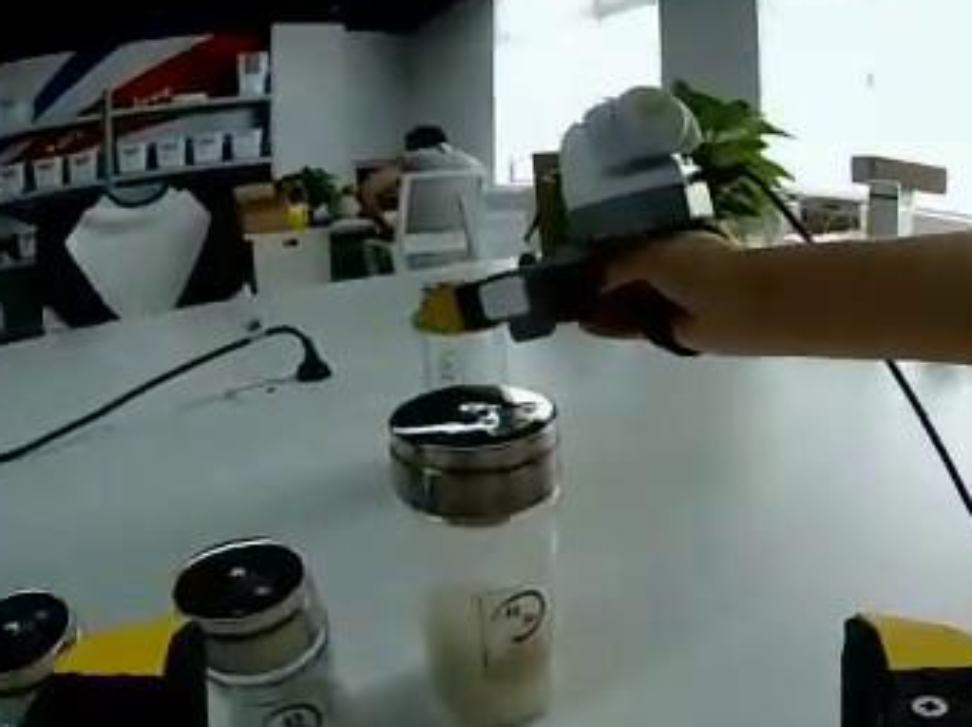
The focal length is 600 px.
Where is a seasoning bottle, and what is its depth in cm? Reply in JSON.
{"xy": [474, 449], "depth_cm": 16.4}
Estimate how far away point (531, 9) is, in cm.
359.6
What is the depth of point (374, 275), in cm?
275.6
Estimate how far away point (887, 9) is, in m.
1.789
